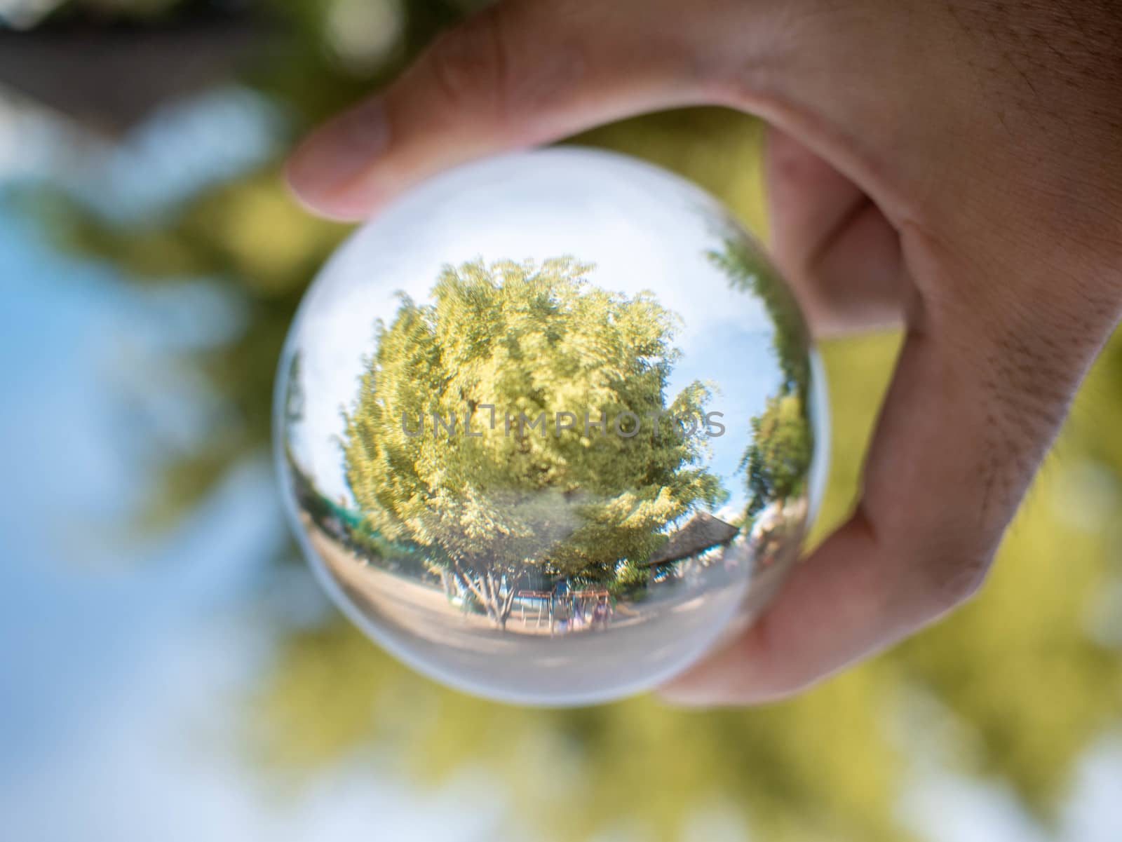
Prompt: What's the distance to the crystal ball from the camera position, in cm? No need to be exact.
Response: In camera coordinates, the crystal ball has a depth of 15 centimetres.

Prompt: Which one's further back, the spot at pixel (x=357, y=331) or the spot at pixel (x=578, y=94)?
Response: Of the two, the spot at pixel (x=357, y=331) and the spot at pixel (x=578, y=94), the farther is the spot at pixel (x=578, y=94).

Prompt: What's the z-distance of the spot at pixel (x=957, y=561) from the camera, in cm? No need to be exact.
Response: The distance from the camera to the spot at pixel (x=957, y=561) is 19 centimetres.

Prompt: Along the viewing direction, how far away is the spot at pixel (x=598, y=1), in cm? No need to be exact.
Response: Along the camera's viewing axis, the spot at pixel (x=598, y=1) is 20 centimetres out.

Prompt: What is the Euclidean distance between the crystal ball at (x=549, y=426) and the spot at pixel (x=357, y=331), in cm? No need to be exact.
Response: Taking depth into account, the crystal ball at (x=549, y=426) and the spot at pixel (x=357, y=331) are 3 centimetres apart.

